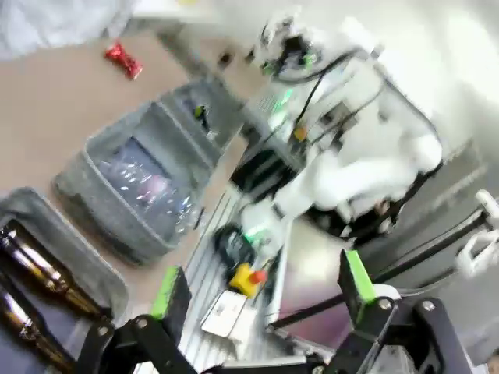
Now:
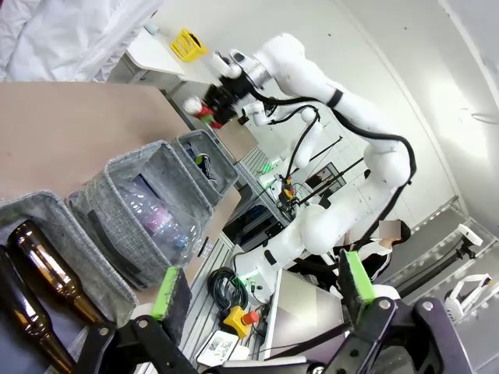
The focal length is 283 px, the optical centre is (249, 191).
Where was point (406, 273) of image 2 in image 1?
[418, 218]
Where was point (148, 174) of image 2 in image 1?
[141, 135]
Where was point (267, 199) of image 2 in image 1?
[276, 143]
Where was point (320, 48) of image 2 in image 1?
out of view
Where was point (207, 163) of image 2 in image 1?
[208, 113]
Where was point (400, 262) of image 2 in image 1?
[413, 206]
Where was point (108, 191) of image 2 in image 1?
[90, 172]
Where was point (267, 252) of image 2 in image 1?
[275, 205]
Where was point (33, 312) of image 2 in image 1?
[27, 317]
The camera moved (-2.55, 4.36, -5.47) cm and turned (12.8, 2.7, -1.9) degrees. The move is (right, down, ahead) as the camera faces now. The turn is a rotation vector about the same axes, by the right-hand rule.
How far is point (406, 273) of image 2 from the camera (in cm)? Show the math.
Match in image 1: (418, 218)
Lens distortion: too large to triangulate
Depth: about 275.0 cm
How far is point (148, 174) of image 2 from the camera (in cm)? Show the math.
Match in image 1: (141, 135)
Lens distortion: too large to triangulate
Depth: about 66.5 cm
